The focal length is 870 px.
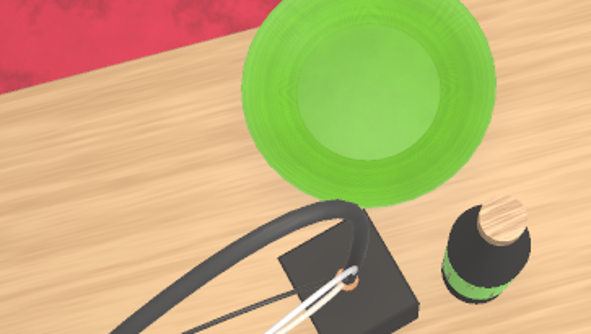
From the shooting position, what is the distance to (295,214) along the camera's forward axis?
0.501 m

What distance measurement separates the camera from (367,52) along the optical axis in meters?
0.822

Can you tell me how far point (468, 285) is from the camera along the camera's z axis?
2.154 ft

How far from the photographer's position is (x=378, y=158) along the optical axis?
793mm

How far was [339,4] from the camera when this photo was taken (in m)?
0.829

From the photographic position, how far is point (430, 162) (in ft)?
2.548
